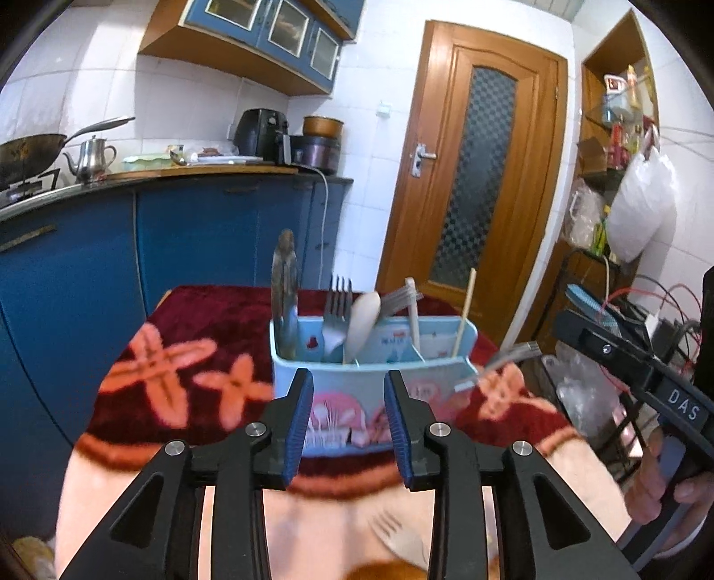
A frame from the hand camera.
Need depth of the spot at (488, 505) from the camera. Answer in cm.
Depth: 17.9 cm.
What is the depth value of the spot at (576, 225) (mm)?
It's roughly 903 mm from the lens.
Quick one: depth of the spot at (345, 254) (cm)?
169.2 cm from the camera.
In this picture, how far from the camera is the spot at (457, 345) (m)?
About 0.273 m.
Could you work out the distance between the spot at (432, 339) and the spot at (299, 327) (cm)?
roughly 13.3 cm
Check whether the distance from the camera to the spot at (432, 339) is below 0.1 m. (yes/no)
no
